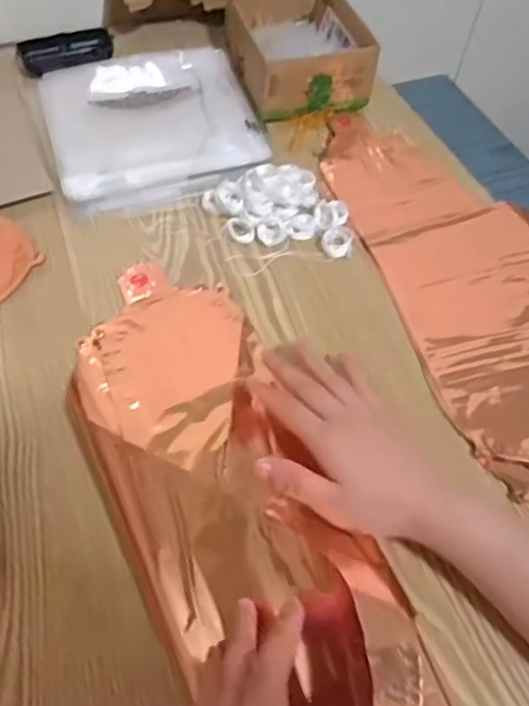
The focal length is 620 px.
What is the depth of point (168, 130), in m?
0.65
